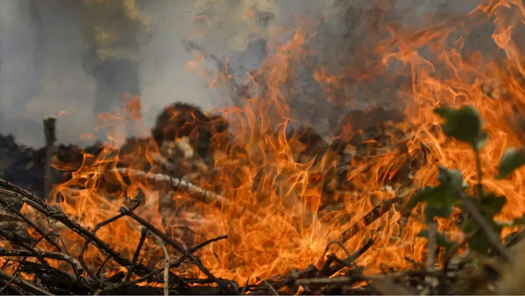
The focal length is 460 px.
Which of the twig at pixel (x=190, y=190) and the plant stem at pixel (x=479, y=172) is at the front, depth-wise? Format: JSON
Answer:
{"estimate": "plant stem"}
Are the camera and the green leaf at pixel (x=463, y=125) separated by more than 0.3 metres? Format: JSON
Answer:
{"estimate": true}
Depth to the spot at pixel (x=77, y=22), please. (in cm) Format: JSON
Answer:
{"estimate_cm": 154.3}
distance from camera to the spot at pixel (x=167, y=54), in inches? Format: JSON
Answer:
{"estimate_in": 60.8}
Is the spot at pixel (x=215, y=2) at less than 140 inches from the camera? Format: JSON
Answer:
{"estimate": true}
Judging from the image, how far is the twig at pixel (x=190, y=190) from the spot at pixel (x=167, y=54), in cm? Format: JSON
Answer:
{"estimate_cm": 46.4}
